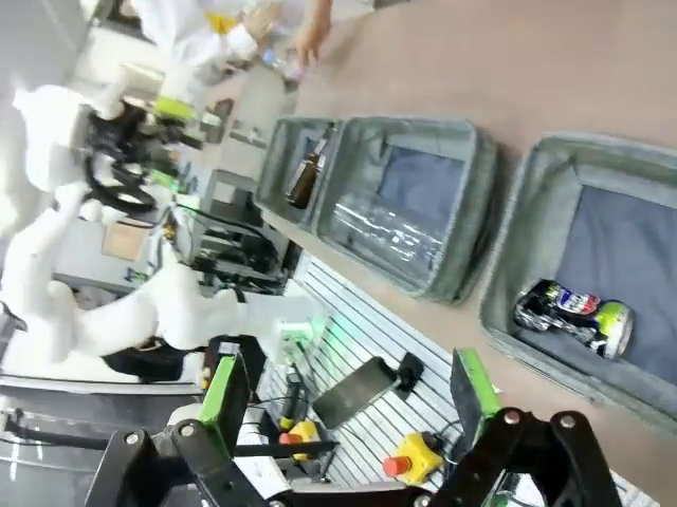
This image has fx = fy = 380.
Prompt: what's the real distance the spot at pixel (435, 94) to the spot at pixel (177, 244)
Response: That's roughly 2221mm.

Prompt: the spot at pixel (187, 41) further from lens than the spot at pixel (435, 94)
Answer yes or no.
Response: Yes

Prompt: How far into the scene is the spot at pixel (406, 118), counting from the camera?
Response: Close to 497mm.

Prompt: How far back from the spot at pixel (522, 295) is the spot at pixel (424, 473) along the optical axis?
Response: The gap is 171mm.

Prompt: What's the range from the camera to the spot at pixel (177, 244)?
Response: The spot at pixel (177, 244) sits about 2419mm away.

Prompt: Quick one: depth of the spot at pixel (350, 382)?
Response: About 674mm.

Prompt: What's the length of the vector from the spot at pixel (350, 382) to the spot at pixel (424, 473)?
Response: Around 214mm.

